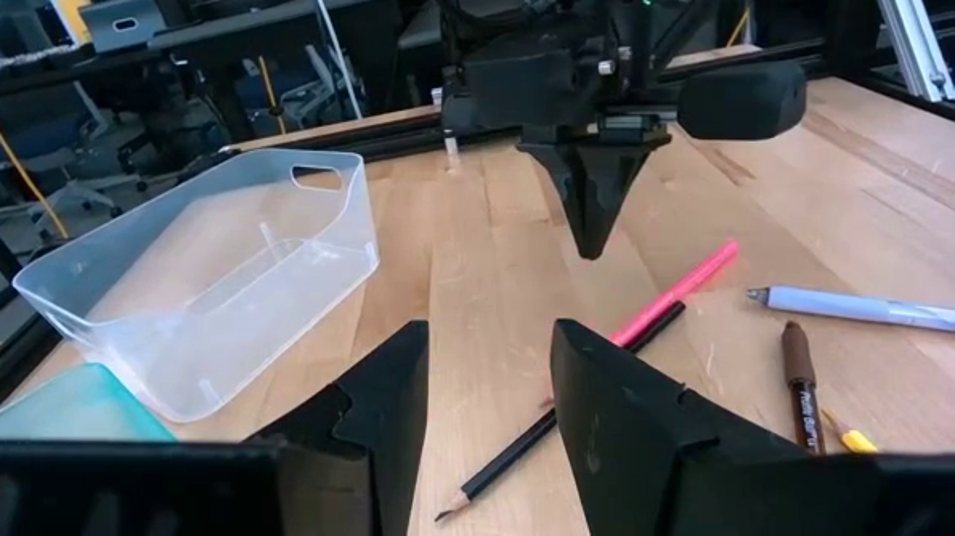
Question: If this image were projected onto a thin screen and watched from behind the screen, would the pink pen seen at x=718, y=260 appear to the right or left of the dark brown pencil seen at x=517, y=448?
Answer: left

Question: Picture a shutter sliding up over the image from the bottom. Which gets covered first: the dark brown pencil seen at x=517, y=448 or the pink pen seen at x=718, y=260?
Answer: the dark brown pencil

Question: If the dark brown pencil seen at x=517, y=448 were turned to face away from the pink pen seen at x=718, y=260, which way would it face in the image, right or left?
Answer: left

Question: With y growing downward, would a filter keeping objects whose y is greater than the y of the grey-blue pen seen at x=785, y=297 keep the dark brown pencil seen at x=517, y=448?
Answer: yes

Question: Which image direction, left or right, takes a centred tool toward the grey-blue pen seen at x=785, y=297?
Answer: right

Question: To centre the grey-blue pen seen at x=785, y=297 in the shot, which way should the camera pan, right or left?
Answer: right

